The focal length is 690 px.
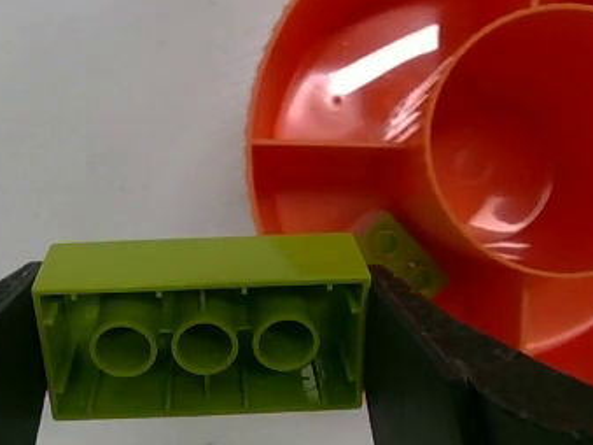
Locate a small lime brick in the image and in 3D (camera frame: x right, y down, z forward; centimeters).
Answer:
(401, 251), at (3.4, 0.9, 23.1)

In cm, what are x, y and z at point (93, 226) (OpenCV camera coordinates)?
(-8.5, 0.2, 28.1)

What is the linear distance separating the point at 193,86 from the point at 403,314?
7.54 inches

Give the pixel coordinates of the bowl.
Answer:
[319, 70]

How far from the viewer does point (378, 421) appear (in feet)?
0.42

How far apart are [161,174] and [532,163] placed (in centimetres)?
14.2

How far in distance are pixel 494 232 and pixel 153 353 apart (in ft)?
0.52

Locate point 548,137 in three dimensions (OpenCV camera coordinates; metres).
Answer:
(0.086, -0.029, 0.242)

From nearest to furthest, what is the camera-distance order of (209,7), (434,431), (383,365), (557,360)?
(434,431) → (383,365) → (557,360) → (209,7)

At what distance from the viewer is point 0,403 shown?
0.11 m

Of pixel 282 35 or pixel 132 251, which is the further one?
pixel 282 35

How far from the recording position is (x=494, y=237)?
0.826 ft

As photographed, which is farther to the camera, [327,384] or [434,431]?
[327,384]

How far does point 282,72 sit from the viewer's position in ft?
0.68

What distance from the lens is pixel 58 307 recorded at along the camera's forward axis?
12.8cm

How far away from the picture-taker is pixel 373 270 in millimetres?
140

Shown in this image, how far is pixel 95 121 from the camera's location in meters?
0.28

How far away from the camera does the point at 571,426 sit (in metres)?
0.06

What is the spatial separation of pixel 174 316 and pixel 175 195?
0.15m
